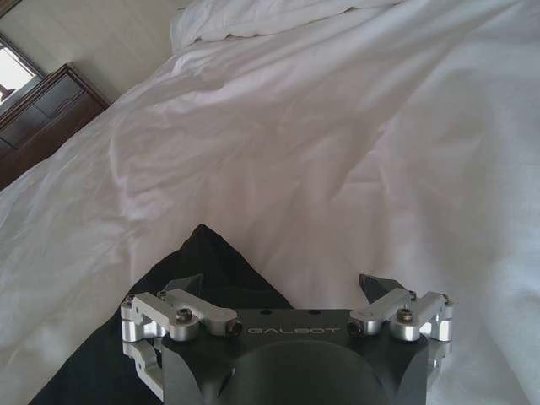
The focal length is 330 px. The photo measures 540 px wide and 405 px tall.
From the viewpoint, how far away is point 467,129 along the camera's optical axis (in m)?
0.221

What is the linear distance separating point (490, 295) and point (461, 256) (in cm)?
2.5

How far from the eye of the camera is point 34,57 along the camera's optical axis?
279.8 cm

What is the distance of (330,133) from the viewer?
32.0 centimetres

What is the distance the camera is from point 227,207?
36.1 centimetres

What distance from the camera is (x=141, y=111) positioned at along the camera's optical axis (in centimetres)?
82.8

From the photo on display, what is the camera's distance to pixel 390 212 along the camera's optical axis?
229 mm

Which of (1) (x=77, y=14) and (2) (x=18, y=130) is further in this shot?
(1) (x=77, y=14)

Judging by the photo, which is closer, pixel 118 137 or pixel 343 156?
pixel 343 156

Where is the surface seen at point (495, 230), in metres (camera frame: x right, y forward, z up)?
(0.127, 0.182, -0.014)

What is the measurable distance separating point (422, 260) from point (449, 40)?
0.196 m

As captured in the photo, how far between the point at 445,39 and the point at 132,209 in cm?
46.3

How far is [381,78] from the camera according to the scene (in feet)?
1.017

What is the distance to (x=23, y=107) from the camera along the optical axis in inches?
98.76

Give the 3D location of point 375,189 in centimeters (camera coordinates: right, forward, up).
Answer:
(8.1, 24.7, 1.2)

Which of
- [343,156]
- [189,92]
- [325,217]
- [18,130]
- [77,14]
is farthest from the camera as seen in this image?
[77,14]

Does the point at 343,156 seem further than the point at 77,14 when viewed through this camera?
No

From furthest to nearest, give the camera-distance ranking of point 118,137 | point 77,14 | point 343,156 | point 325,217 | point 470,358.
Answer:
point 77,14 > point 118,137 > point 343,156 > point 325,217 > point 470,358

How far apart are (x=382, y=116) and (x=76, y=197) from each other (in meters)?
0.661

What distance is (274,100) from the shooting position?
483 millimetres

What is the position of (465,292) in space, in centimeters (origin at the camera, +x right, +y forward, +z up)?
(10.4, 17.1, -4.6)

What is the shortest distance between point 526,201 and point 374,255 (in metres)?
0.089

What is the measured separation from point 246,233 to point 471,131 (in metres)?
0.196
